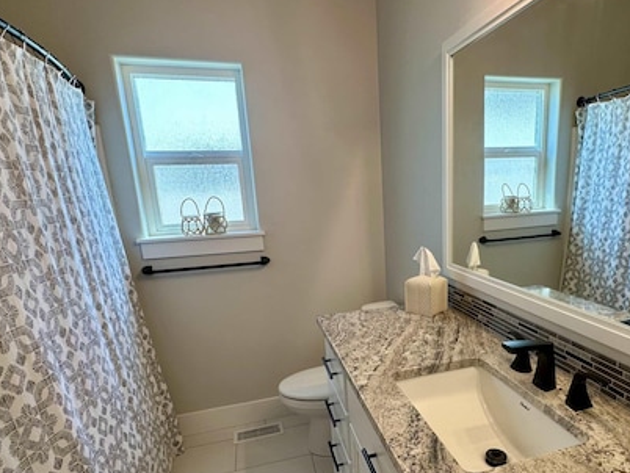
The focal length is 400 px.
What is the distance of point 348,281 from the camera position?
8.28ft

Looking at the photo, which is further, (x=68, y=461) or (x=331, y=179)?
(x=331, y=179)

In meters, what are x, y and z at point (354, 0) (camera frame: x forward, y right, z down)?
(2.35, 0.25, -1.27)

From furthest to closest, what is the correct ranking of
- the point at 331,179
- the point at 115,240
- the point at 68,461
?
the point at 331,179, the point at 115,240, the point at 68,461

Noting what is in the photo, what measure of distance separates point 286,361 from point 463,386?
157 centimetres

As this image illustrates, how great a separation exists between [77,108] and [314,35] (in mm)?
1200

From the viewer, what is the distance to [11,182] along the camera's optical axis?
1.29 meters

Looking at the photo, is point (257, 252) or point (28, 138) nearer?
point (28, 138)

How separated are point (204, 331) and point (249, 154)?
1050mm

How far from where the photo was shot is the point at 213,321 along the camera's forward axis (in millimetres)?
2430

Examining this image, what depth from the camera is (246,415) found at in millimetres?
2497

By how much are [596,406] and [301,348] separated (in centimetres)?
190

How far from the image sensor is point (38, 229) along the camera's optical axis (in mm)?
1345

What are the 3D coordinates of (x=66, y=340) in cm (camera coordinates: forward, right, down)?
(136, -75, 34)

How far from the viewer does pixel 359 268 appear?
2.53 m

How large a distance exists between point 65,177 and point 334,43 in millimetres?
1512

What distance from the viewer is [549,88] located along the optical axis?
43.6 inches

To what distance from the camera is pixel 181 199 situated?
7.93ft

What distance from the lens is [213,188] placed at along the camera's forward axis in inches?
95.6

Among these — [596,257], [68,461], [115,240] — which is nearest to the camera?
[596,257]

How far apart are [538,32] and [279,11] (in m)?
1.53

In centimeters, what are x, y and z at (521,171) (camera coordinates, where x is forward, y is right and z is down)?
(124, 69, -21)
